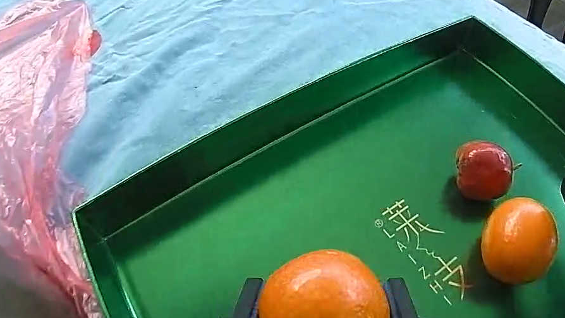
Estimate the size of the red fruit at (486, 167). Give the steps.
Real size ≈ 3.1 cm
Edge pixels: (486, 141), (486, 200)
Apparent size = 200 - 141 = 59 px
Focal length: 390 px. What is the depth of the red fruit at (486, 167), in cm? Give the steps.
Distance = focal length × real size / apparent size = 390 × 3.1 / 59 = 20.5 cm
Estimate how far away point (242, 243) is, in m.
0.20
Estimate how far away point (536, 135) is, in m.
0.24
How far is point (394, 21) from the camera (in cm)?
31.0
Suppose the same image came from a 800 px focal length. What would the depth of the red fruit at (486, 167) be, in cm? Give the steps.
Distance = focal length × real size / apparent size = 800 × 3.1 / 59 = 42.0 cm
